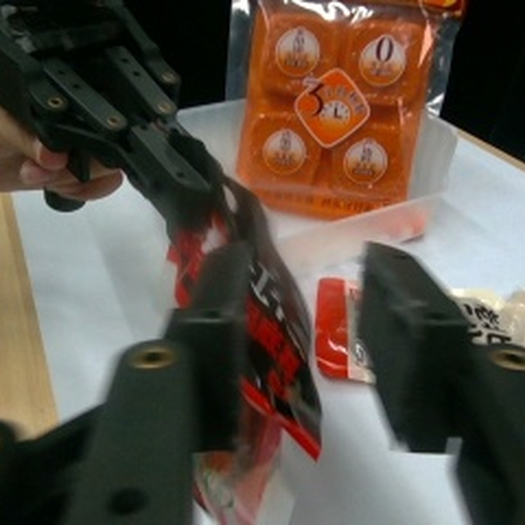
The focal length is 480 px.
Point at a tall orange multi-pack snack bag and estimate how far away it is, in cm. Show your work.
Position in the image: (346, 73)
Opposite edges: (246, 109), (436, 109)
Span in pixels = 436 - 246 = 190 px
Physical span ≈ 15.8 cm
Depth = focal length * physical span / span in pixels = 480 * 15.8 / 190 = 39.9 cm
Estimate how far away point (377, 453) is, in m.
0.263
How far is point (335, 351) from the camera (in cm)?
30.0
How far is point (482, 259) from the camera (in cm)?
39.5
